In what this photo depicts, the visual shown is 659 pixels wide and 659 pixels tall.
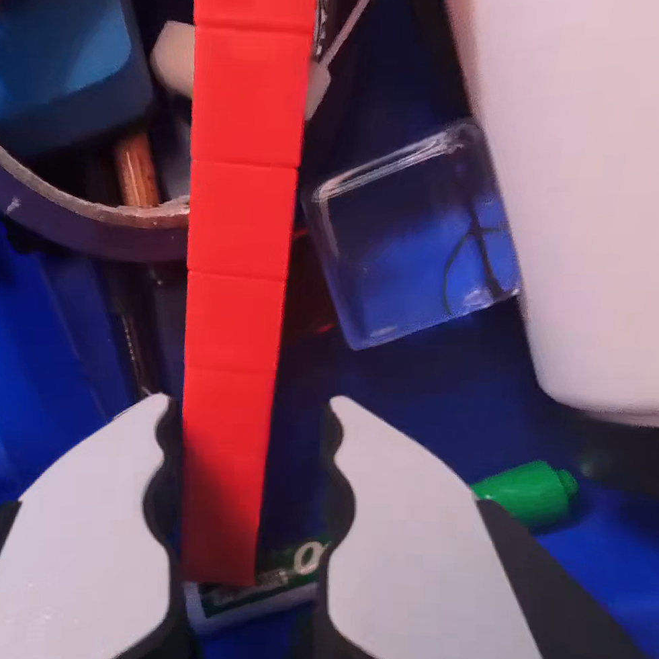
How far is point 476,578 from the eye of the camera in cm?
7.6

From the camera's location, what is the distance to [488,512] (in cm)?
9.0

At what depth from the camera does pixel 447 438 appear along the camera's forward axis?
0.524ft

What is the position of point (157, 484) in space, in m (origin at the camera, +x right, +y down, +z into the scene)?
(-0.031, 0.028, 0.090)

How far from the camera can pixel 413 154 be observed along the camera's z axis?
0.138 metres

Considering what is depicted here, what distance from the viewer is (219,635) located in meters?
0.139

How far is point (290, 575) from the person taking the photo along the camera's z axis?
0.137 meters

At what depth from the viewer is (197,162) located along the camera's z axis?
0.345 ft

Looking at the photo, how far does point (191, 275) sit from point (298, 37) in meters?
0.043

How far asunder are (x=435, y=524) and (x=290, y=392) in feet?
0.256

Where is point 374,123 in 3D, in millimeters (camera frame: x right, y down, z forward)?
(9, -49, 155)

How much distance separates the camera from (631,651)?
6.7 cm

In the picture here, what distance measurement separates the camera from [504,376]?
16.0cm

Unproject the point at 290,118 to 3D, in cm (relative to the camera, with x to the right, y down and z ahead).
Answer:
(-0.8, -3.5, 10.5)
